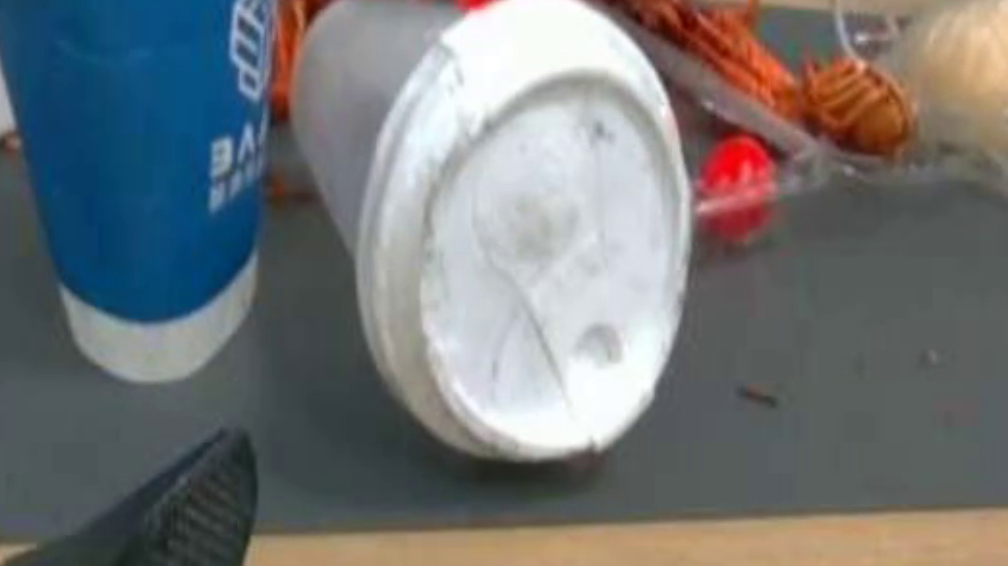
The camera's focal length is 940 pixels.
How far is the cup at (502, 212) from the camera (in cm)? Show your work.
True span: about 7.6 cm
Opposite edges: (355, 262), (679, 154)
Span in the image = sqrt((679 - 355)^2 + (262 - 154)^2) = 342 px
Depth = focal length * true span / span in the image = 940 * 7.6 / 342 = 20.9 cm
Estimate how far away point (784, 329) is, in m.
0.302
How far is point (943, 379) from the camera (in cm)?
29.1
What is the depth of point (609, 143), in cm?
20.8
